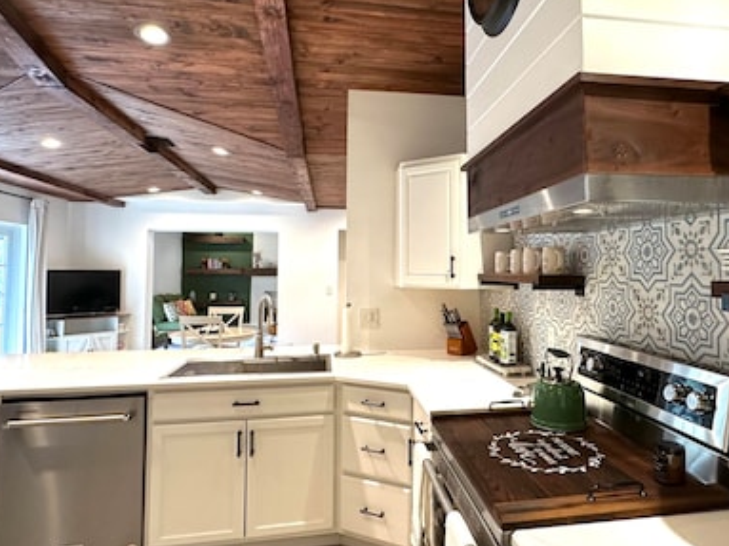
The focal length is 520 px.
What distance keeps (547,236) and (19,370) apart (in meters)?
2.66

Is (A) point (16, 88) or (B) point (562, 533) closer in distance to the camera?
(B) point (562, 533)

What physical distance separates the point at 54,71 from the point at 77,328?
220 inches

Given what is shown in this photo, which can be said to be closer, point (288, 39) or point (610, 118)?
point (610, 118)

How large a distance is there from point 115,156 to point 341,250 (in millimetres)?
3462

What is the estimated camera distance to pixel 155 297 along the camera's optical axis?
971cm

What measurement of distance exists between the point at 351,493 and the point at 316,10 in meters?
2.41

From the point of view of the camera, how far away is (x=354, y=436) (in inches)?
101

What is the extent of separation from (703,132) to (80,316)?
8.12 m

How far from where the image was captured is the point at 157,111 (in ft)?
13.5

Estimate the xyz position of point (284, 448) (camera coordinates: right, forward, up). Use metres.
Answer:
(-0.36, 2.61, -0.83)

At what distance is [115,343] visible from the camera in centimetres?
788

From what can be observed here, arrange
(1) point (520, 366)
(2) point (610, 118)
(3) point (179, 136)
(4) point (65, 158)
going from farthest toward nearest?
(4) point (65, 158), (3) point (179, 136), (1) point (520, 366), (2) point (610, 118)

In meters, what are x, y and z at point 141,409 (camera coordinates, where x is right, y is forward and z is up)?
(-0.98, 2.53, -0.61)

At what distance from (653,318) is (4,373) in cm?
289

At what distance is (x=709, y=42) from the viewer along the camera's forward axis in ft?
3.32

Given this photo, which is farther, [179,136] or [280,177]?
[280,177]

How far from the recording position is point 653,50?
1002 mm

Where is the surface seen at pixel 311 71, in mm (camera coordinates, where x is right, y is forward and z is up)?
(-310, 3245, 1259)

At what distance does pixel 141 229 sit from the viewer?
327 inches

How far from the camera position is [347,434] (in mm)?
2601

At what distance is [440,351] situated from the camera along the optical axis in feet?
10.6

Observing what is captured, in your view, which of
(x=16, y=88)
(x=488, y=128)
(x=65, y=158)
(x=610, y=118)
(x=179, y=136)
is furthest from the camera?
(x=65, y=158)
